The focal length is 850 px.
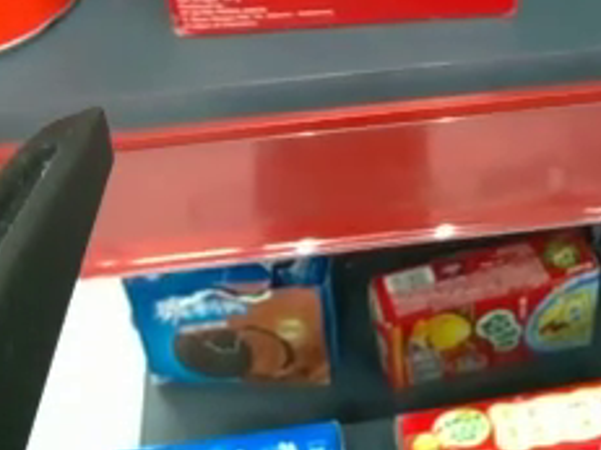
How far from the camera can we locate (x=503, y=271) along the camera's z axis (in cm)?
52.7

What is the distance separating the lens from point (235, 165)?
21.8 cm

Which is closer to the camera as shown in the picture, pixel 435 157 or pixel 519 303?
pixel 435 157

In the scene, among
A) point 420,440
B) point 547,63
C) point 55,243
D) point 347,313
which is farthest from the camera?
point 347,313

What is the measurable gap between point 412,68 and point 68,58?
9.2cm

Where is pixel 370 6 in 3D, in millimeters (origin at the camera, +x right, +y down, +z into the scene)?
(19, -57, 221)

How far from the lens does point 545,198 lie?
0.222 m

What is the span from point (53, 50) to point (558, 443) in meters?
0.353

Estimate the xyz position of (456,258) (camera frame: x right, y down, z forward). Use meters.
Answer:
(0.100, 0.021, 0.534)

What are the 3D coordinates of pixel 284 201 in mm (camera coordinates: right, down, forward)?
(-3, -6, 223)

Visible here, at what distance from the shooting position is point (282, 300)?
0.537 m

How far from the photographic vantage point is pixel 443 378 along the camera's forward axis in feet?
1.899

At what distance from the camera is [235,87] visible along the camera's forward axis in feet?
0.714

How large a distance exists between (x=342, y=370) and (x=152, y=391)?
132 millimetres

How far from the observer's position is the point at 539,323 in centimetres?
55.4

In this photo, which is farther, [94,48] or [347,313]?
[347,313]

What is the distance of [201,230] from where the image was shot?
0.228 meters

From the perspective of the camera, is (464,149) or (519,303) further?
(519,303)

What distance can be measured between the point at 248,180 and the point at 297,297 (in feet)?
1.049

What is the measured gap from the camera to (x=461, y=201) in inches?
8.74

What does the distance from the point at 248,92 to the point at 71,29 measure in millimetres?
58

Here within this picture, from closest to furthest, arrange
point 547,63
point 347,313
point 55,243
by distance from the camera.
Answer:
point 55,243
point 547,63
point 347,313
